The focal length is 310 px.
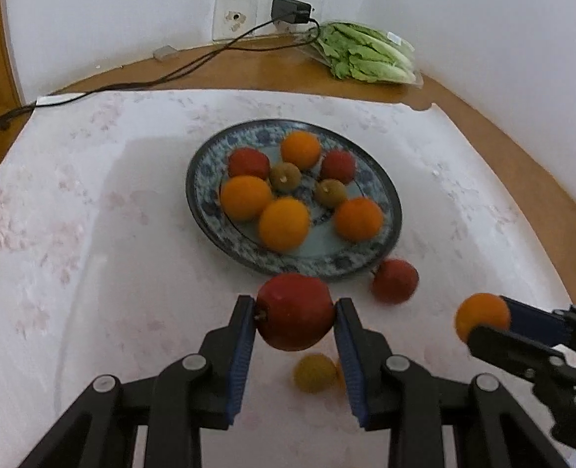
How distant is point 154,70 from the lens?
0.362m

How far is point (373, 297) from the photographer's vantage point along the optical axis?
21.0 centimetres

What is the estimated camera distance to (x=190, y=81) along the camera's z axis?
0.354m

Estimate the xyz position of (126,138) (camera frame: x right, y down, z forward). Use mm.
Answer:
(-160, -94, 259)

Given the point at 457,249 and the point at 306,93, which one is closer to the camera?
the point at 457,249

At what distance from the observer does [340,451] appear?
0.142 metres

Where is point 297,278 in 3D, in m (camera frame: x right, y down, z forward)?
(0.004, 0.017, 0.116)

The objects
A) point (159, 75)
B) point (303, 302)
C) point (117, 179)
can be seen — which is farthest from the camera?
point (159, 75)

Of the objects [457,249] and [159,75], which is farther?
[159,75]

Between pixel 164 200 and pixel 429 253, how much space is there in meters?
0.227

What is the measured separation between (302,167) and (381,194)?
7.5 centimetres

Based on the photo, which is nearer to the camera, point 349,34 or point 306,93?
point 306,93

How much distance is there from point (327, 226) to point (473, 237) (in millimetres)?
163

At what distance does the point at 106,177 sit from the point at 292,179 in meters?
0.161

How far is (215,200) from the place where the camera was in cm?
22.5

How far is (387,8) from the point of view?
554 mm

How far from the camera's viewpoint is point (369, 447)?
146mm

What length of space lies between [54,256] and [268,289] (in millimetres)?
174

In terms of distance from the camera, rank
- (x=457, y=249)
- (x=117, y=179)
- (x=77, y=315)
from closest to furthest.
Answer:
(x=77, y=315)
(x=117, y=179)
(x=457, y=249)

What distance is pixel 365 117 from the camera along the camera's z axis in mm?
363

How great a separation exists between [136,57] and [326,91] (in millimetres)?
300

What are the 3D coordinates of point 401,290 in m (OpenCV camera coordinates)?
(0.077, 0.038, 0.193)

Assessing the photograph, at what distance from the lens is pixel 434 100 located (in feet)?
1.612
